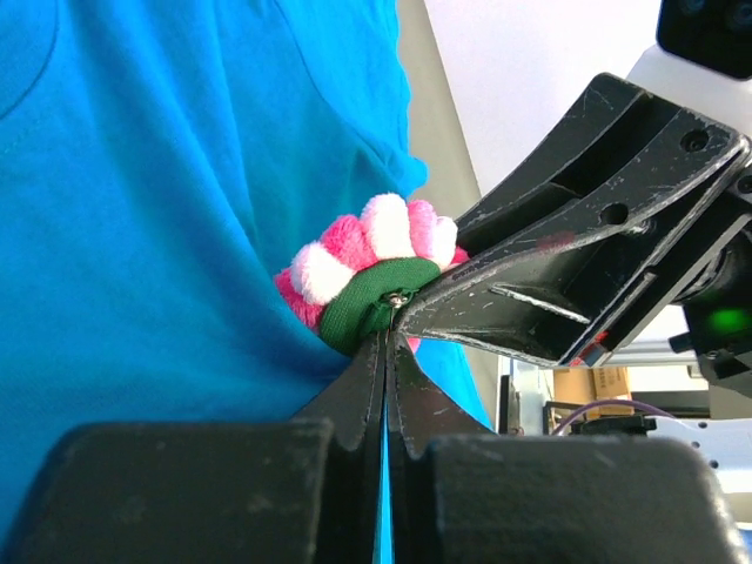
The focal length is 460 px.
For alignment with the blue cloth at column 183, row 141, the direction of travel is left.
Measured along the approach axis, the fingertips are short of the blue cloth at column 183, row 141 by 1.2 in.
